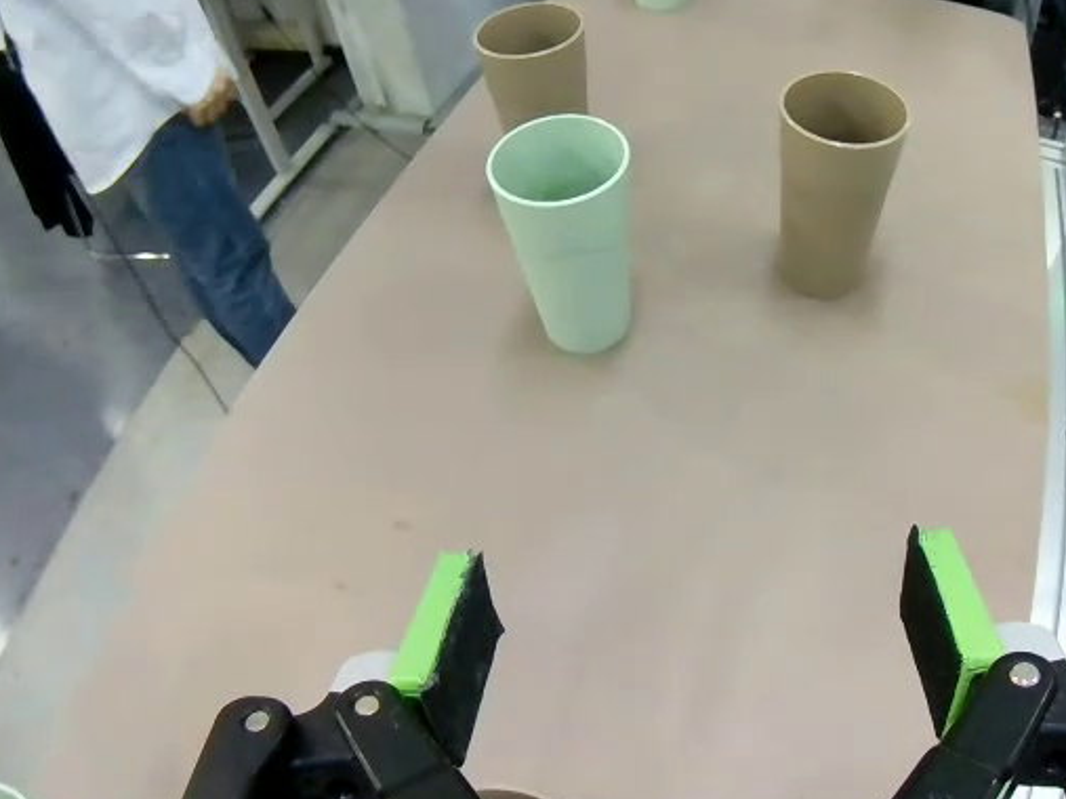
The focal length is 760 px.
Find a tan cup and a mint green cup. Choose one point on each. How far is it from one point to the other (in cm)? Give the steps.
Tan cup: pixel (844, 120), depth ≈ 52.1 cm
Mint green cup: pixel (560, 167), depth ≈ 50.8 cm
Offset across the image ≈ 20.6 cm
Depth offset = 52.1 − 50.8 = 1.3 cm
Distance = √(offset across the image² + depth offset²) = √(20.6² + 1.3²) = 20.6 cm
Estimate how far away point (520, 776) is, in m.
0.38
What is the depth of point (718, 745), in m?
0.39
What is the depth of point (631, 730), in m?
0.40
